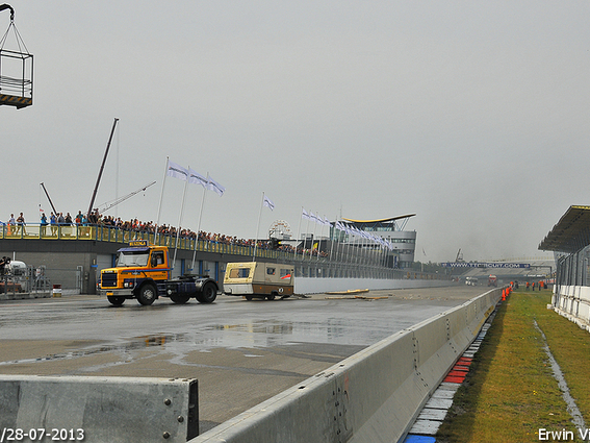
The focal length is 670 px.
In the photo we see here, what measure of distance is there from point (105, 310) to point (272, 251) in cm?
4654

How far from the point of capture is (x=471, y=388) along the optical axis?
371 inches

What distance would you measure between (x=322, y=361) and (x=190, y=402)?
7526mm

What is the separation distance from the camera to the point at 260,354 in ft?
40.6

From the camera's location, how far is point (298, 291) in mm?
53566

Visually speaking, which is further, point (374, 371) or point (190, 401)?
point (374, 371)

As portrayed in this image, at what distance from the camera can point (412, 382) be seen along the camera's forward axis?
26.7 ft

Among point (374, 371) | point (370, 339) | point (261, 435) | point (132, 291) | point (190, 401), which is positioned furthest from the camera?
point (132, 291)

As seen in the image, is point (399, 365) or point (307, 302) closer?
point (399, 365)

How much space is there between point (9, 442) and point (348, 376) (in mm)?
2542

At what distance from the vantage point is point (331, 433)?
4.70 meters

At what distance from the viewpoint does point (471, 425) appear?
7055mm

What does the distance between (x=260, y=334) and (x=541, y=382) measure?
8022 millimetres

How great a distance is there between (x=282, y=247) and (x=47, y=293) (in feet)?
129

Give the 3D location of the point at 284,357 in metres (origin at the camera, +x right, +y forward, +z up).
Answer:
(-0.19, 12.15, -2.47)

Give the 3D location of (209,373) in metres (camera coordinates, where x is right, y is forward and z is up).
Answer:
(-1.27, 9.93, -2.27)

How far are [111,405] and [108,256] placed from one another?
45.7 metres

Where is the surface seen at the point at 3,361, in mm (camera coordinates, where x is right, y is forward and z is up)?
(-4813, 10959, -2304)

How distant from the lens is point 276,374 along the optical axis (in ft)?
32.9

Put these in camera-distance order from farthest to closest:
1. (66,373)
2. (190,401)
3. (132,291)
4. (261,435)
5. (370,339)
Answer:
(132,291)
(370,339)
(66,373)
(190,401)
(261,435)

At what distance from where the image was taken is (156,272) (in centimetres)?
3134

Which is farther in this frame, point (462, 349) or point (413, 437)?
point (462, 349)

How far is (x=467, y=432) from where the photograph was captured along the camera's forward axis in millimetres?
6773
